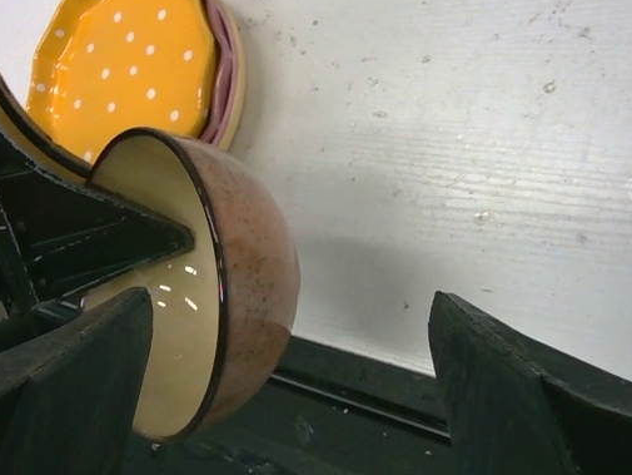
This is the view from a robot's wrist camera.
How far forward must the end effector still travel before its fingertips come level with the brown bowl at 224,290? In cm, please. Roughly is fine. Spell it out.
Two centimetres
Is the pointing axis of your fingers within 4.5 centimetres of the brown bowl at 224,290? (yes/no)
Yes
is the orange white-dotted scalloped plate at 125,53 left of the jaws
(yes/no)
Yes
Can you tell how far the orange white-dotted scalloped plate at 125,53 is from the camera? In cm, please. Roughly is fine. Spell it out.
Forty-two centimetres
